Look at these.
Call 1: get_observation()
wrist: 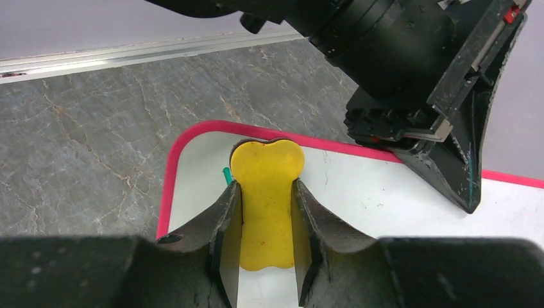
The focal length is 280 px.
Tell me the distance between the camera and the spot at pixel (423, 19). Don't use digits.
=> Five inches.
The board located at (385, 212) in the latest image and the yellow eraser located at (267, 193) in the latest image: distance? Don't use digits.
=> Four inches.
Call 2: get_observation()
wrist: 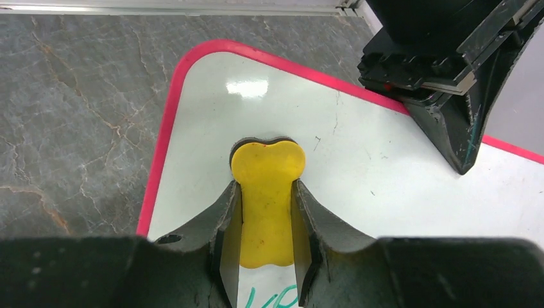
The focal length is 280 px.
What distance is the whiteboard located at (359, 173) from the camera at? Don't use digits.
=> Seven inches.
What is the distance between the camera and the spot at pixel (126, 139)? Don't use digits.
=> Twelve inches.
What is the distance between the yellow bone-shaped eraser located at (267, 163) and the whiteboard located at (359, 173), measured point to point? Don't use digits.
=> Three inches.
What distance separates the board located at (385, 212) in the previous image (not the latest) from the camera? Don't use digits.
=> Seven inches.
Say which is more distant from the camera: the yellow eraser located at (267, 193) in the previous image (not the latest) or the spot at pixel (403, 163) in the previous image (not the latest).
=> The spot at pixel (403, 163) in the previous image (not the latest).
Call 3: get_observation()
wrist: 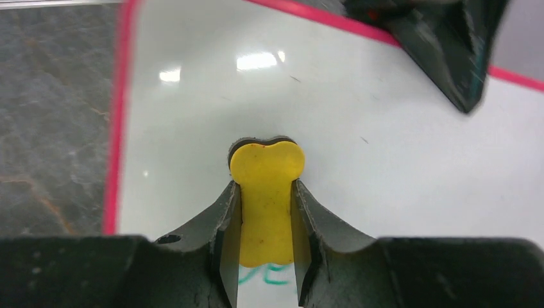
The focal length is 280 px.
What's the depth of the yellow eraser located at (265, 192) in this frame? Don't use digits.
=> Five inches.
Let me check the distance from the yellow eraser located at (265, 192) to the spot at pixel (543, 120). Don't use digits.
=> Eight inches.
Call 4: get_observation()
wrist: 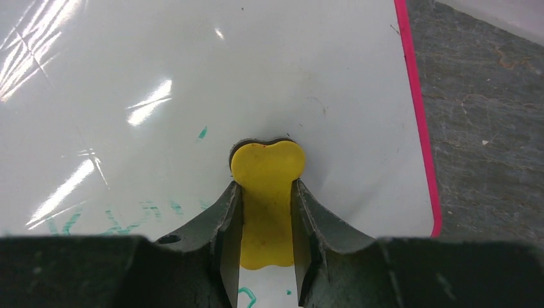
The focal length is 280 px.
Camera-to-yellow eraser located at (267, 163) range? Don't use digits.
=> Five inches.
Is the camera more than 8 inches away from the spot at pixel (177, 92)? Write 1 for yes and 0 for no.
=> 0
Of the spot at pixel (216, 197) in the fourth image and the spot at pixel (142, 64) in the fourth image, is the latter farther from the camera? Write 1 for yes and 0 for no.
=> 0
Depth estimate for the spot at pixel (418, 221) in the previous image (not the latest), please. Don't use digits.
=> Seven inches.
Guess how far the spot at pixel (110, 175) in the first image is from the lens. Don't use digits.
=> Twelve inches.
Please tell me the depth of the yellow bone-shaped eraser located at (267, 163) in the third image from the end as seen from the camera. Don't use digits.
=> Five inches.
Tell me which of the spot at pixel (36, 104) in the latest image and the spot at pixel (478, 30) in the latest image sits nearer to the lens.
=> The spot at pixel (36, 104) in the latest image.
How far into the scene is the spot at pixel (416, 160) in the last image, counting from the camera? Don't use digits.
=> Seven inches.
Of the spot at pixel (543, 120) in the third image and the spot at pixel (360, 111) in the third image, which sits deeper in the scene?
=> The spot at pixel (543, 120) in the third image.
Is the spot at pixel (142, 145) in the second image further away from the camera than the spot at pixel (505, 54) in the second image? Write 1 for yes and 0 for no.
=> 1
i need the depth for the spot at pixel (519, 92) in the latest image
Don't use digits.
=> Ten inches.
